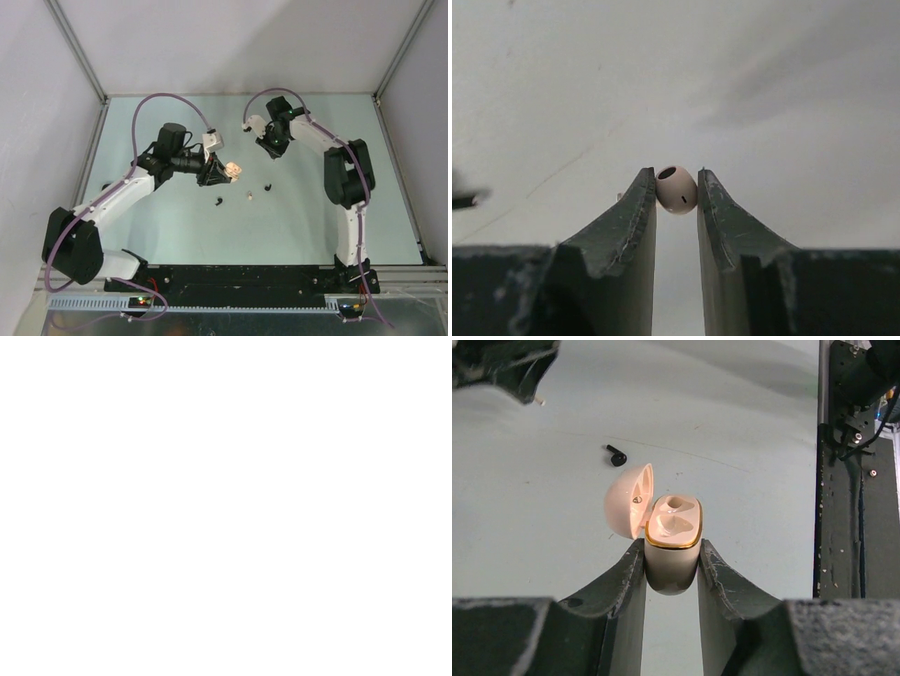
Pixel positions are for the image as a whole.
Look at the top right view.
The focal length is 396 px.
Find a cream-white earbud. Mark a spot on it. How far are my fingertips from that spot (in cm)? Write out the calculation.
Where the fingertips would meet: at (677, 176), depth ≈ 14.9 cm
Cream-white earbud: at (676, 190), depth ≈ 14.1 cm
Ahead = object depth − fingertip depth = 14.1 − 14.9 = -0.8 cm
Right of the fingertips ≈ -0.1 cm
Down from the fingertips ≈ 0.4 cm
Straight-line distance = √(ahead² + right² + down²) = √((-0.8)² + (-0.1)² + 0.4²) = 0.9 cm
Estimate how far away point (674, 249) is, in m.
0.215
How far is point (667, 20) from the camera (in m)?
0.155
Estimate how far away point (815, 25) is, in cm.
16.0
